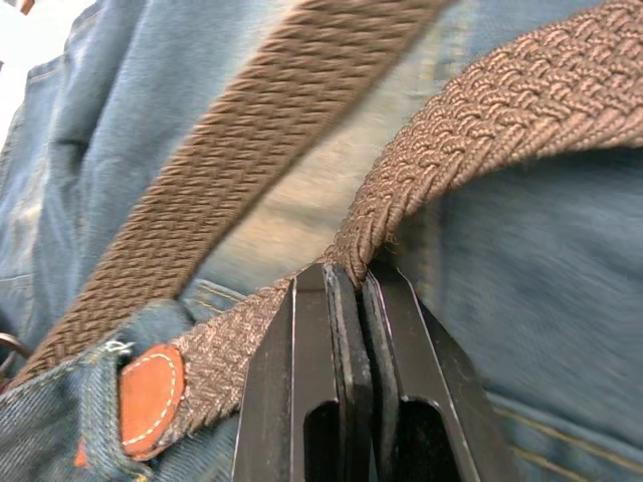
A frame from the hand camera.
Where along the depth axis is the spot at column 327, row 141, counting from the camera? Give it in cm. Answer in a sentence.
I'd estimate 13.1 cm.
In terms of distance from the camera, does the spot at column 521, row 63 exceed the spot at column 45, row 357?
No
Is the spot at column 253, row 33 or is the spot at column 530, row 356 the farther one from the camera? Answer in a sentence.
I'd go with the spot at column 253, row 33.
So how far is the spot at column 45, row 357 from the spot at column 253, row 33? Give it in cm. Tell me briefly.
Somewhere around 15.8 cm.
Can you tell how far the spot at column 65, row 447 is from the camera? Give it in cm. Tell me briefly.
Somewhere near 12.0 cm.
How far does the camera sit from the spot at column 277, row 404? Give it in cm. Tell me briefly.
Close to 5.7 cm.
